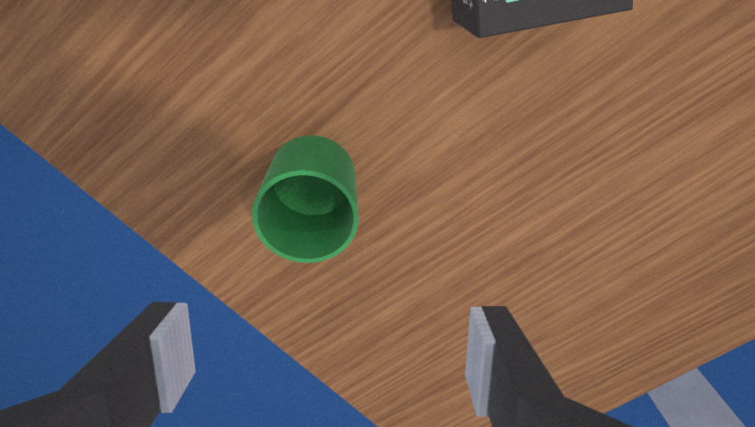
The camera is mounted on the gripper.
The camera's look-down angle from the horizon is 61 deg.
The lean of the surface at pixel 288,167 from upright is 1 deg.
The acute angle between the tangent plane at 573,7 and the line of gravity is 90 deg.
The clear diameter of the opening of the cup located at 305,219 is 1.9 inches.
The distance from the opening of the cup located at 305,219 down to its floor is 1.8 inches.
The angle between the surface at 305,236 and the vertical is 1 deg.
